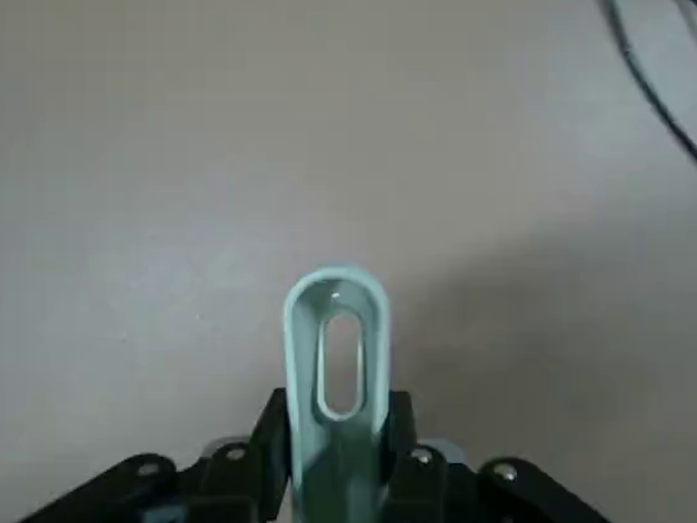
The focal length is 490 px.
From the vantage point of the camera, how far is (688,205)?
13.46 inches

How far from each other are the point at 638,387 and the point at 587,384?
3.7 centimetres

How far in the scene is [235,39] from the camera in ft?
1.165

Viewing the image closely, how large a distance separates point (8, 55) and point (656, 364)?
51.8 centimetres

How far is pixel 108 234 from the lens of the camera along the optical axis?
1.150ft

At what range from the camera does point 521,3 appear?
1.153ft

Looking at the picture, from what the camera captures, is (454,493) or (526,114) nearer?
(454,493)

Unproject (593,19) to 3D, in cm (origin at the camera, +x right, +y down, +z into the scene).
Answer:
(18.2, -18.0, 34.9)

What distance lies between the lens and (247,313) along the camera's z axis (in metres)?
0.346

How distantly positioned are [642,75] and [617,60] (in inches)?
0.85

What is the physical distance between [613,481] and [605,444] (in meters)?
0.026

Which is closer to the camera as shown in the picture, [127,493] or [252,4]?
[127,493]

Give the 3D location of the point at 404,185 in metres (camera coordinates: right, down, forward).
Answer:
(0.041, -0.054, 0.347)

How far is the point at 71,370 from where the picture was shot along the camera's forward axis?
34.6 cm

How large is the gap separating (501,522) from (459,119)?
0.302m

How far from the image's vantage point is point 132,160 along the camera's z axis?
0.353 meters

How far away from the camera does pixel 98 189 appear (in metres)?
0.352

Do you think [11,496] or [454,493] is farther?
[11,496]

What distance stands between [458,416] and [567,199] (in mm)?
174

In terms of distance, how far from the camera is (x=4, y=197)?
35.3cm

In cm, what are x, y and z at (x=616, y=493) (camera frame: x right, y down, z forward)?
(19.0, 16.5, 33.4)
